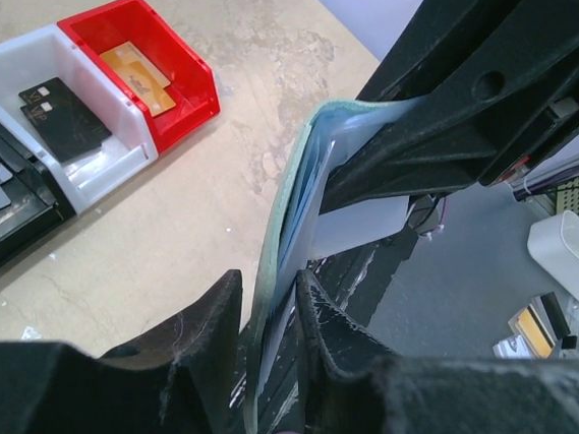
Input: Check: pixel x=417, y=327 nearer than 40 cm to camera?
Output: no
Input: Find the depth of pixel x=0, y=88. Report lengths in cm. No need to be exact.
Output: ~45 cm
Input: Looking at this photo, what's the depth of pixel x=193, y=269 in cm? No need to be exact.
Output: ~51 cm
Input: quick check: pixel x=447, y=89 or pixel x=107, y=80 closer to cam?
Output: pixel x=447, y=89
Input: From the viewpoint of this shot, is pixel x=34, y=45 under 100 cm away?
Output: yes
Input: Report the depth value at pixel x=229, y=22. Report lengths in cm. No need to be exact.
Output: ~68 cm
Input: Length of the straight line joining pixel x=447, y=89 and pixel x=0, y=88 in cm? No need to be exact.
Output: ~51 cm
